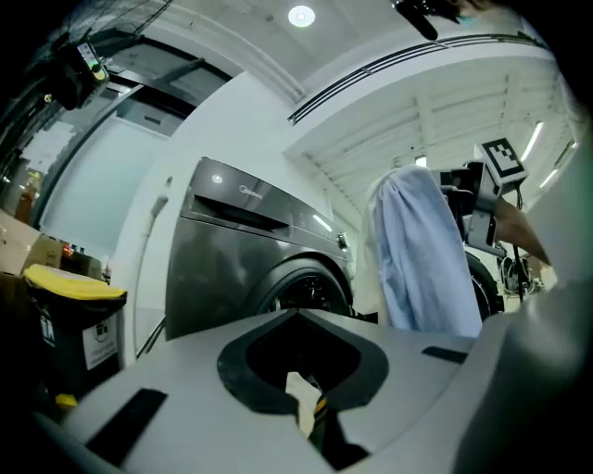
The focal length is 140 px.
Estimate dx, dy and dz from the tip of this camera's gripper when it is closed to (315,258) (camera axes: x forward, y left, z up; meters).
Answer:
(0.256, -0.055, 0.004)

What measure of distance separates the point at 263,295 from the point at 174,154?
121.9 centimetres

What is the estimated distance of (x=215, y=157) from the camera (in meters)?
1.030

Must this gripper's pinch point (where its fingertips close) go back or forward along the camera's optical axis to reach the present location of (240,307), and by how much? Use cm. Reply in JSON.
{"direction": "forward", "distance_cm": 7.7}

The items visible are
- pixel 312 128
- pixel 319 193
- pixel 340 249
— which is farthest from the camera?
pixel 319 193

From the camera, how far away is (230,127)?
1210 millimetres

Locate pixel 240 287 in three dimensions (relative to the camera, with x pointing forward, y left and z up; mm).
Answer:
(194, 75, -70)

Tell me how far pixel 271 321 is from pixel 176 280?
136 millimetres

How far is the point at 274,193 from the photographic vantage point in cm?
30.2

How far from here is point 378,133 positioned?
1671 millimetres

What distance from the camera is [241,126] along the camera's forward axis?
1.343 m

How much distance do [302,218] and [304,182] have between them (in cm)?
195.8

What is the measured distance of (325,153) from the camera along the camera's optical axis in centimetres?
214.5

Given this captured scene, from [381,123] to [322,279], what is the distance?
247.6 centimetres

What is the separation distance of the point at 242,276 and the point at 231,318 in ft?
0.204

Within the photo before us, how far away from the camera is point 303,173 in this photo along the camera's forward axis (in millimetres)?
2172

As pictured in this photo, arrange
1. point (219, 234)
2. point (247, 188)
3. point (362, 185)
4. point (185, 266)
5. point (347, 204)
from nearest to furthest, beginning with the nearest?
point (185, 266) → point (219, 234) → point (247, 188) → point (362, 185) → point (347, 204)

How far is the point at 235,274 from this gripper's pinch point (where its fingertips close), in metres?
0.123

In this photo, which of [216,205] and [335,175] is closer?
[216,205]

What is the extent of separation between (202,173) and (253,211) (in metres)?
0.111

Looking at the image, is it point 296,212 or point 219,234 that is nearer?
point 219,234

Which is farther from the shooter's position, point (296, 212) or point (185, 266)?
point (296, 212)

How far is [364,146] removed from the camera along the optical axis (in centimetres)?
194.0

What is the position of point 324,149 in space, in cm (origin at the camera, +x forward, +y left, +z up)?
(206.9, -55.4, 151.7)

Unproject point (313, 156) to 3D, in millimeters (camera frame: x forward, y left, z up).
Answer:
(2225, -386, 1459)

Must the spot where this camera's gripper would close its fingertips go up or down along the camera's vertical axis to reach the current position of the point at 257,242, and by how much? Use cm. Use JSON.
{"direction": "up", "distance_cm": 5.0}

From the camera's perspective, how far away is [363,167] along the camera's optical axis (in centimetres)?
236.6
